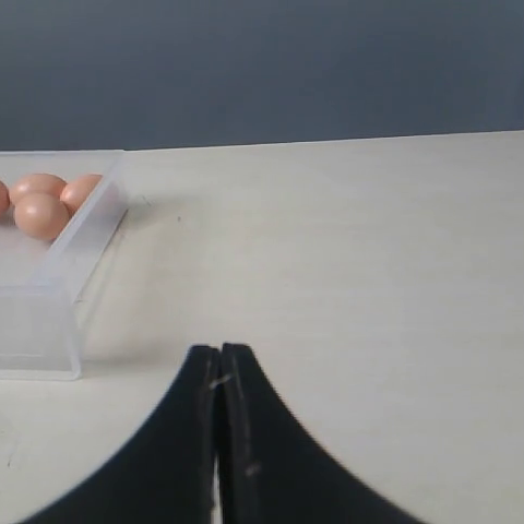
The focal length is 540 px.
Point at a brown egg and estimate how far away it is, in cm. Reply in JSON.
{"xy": [40, 212], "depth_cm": 47.5}
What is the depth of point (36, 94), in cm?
96.0
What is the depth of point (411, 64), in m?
0.795
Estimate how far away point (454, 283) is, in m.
0.413
